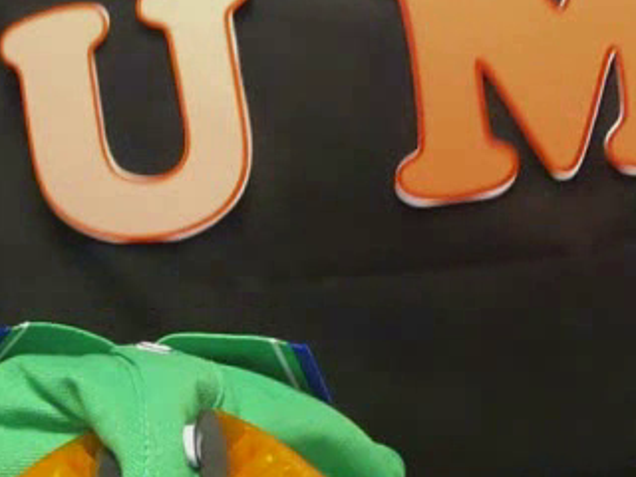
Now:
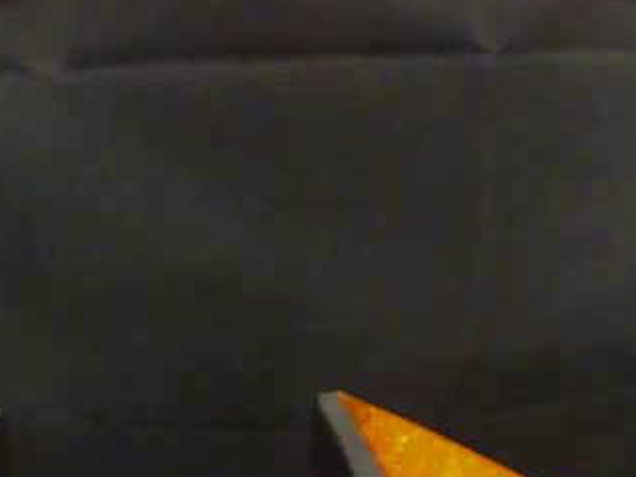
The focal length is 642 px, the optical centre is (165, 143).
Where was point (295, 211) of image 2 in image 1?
[437, 380]
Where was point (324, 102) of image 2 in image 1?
[458, 302]
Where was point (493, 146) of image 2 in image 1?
[584, 321]
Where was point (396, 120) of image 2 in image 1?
[511, 311]
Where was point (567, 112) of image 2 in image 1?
out of view
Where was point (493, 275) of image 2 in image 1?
[586, 414]
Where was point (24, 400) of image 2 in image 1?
out of view
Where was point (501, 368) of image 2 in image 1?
out of view
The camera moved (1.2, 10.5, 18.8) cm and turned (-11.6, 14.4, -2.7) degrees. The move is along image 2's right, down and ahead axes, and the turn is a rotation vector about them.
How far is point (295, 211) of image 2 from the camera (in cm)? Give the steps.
Match in image 1: (437, 380)
Lens distortion: too large to triangulate
Estimated depth ≈ 50.0 cm
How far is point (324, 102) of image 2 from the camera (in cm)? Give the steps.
Match in image 1: (458, 302)
Lens distortion: too large to triangulate
Estimated depth ≈ 47.8 cm
